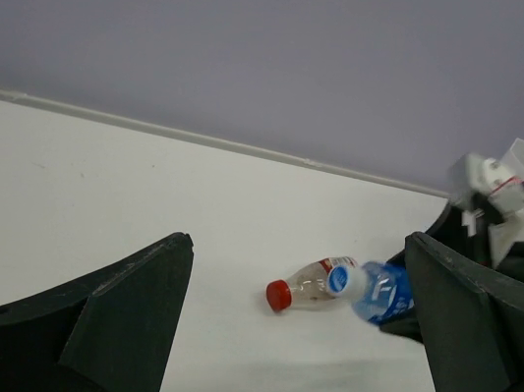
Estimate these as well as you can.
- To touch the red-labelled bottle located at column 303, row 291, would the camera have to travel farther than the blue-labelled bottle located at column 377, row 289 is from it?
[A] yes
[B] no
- A
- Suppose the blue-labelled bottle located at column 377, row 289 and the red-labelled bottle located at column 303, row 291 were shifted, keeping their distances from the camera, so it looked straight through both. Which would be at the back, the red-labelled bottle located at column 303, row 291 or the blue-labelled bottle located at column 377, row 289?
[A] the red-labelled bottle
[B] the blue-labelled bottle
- A
